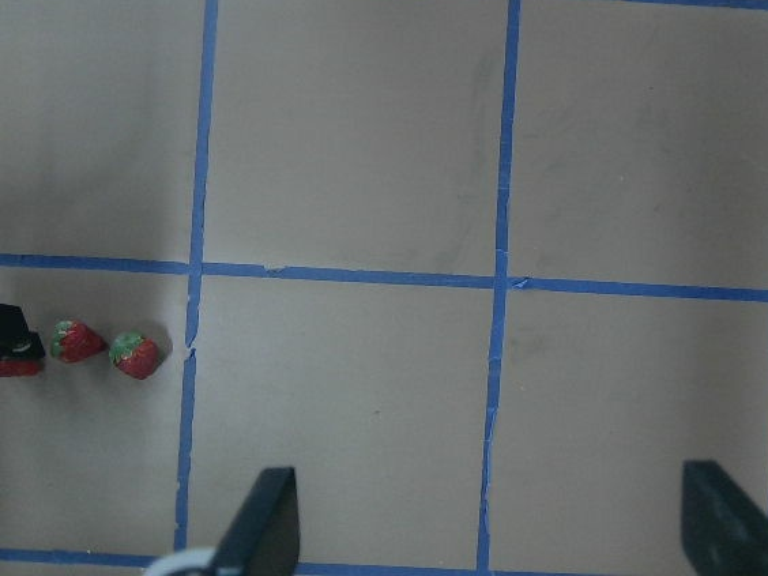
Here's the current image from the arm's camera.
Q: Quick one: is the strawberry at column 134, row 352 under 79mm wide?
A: yes
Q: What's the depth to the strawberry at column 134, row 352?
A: about 473mm
